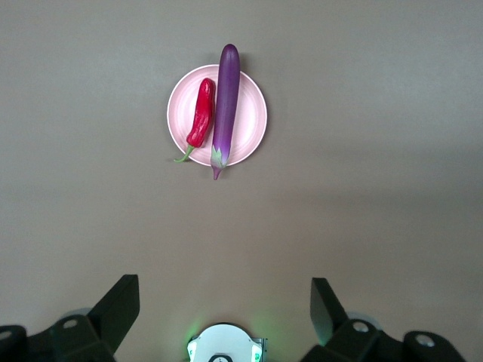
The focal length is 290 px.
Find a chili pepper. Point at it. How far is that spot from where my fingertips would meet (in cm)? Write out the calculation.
Where the fingertips would meet: pixel (225, 294), depth ≈ 16.4 cm
Chili pepper: pixel (205, 102), depth ≈ 55.5 cm
Forward = object depth - fingertip depth = 55.5 - 16.4 = 39.1 cm
Right of the fingertips ≈ -6.2 cm
Down from the fingertips ≈ -21.8 cm
Total distance = √(forward² + right² + down²) = √(39.1² + (-6.2)² + (-21.8)²) = 45.2 cm
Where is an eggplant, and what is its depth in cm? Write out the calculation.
Pixel: (229, 71)
Opposite edges: (220, 171), (231, 45)
Apparent size = √((231 - 220)² + (171 - 45)²) = 126 px
Actual size ≈ 23.0 cm
Distance from the camera = focal length × actual size / apparent size = 290 × 23.0 / 126 = 52.9 cm
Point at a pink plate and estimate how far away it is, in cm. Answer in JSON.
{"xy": [250, 120], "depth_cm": 59.2}
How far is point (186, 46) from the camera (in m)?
0.570
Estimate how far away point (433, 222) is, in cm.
64.7
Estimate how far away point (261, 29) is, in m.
0.558
